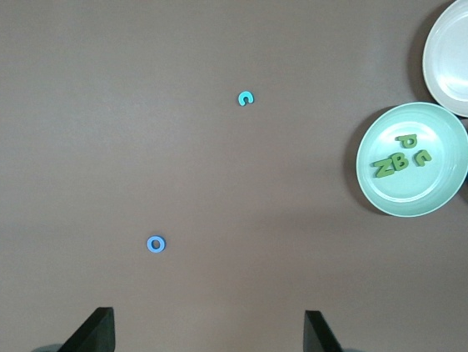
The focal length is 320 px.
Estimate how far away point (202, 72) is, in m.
0.552
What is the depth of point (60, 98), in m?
0.560
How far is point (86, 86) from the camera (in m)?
0.556
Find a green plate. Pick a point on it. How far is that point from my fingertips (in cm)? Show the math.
Where the fingertips would meet: at (209, 326), depth ≈ 16.4 cm
Green plate: at (413, 154), depth ≈ 57.3 cm
Forward = object depth − fingertip depth = 57.3 − 16.4 = 40.9 cm
Right of the fingertips ≈ 33.8 cm
Down from the fingertips ≈ -15.0 cm
Distance = √(forward² + right² + down²) = √(40.9² + 33.8² + (-15.0)²) = 55.1 cm
